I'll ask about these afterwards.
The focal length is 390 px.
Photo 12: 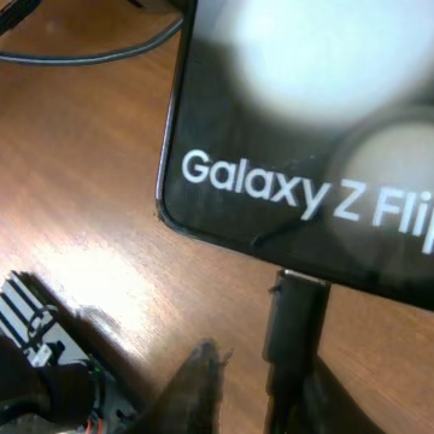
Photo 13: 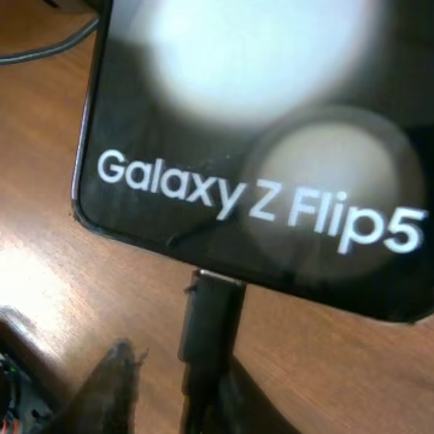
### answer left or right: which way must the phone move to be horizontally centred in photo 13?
left

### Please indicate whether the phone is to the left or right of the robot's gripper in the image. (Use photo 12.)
right

